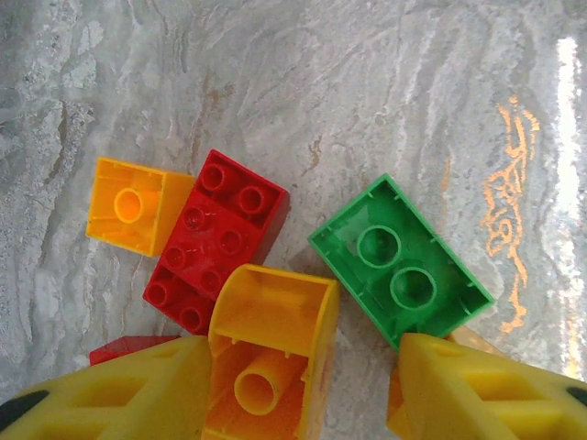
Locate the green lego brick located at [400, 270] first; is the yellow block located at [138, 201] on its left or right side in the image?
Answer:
Left.
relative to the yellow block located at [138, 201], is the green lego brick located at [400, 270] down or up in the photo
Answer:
Down.
